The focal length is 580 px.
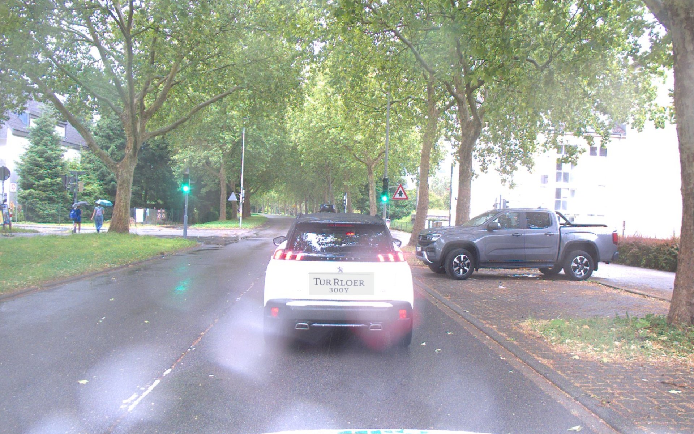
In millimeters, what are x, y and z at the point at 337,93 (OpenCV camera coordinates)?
(-772, -5868, 30037)

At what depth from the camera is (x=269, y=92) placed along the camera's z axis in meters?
31.5

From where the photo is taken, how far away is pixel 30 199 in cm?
4700

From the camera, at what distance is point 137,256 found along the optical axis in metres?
17.4

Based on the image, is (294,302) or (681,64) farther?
(681,64)

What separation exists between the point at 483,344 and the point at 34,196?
48.9m

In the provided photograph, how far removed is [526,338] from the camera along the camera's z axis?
748 centimetres

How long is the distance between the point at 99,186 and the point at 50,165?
7.94 metres

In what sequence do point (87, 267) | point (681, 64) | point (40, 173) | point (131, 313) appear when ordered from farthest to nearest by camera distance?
1. point (40, 173)
2. point (87, 267)
3. point (131, 313)
4. point (681, 64)

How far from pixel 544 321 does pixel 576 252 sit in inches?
295

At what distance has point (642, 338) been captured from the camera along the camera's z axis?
7.06 m

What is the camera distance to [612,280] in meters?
14.7

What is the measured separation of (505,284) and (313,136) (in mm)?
36164

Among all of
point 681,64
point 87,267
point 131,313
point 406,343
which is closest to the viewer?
point 406,343

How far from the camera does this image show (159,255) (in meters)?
19.5

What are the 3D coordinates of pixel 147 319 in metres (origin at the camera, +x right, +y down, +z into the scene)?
(-2.95, 1.44, 8.39)

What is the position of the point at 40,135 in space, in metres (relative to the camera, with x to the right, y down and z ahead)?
(-25.88, -6.20, 48.40)

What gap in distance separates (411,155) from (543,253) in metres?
29.8

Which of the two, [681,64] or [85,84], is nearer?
[681,64]

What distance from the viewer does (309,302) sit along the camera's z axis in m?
6.44

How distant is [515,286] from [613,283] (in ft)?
9.12

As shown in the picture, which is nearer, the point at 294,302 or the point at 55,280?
the point at 294,302

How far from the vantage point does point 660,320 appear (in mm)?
7573
